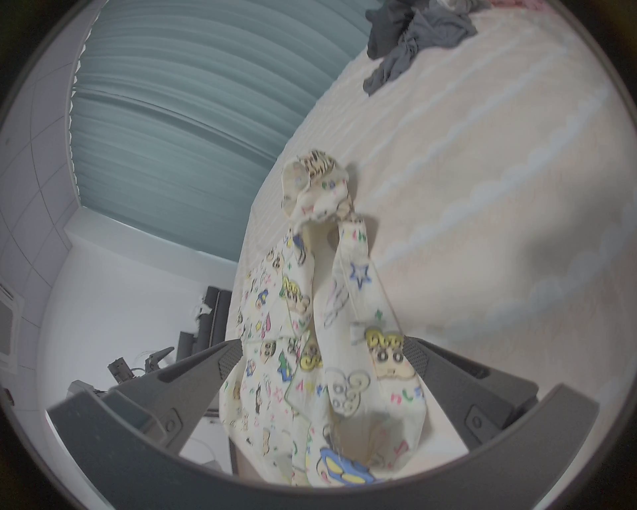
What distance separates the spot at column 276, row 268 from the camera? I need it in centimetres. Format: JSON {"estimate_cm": 36.0}
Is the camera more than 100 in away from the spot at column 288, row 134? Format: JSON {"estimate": false}
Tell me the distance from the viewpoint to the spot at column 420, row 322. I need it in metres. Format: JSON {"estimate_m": 0.107}
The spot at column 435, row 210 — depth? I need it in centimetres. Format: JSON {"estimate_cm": 12.0}
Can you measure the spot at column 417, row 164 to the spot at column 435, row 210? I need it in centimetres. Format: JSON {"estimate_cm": 6.0}
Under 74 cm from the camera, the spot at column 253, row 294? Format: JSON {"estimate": true}
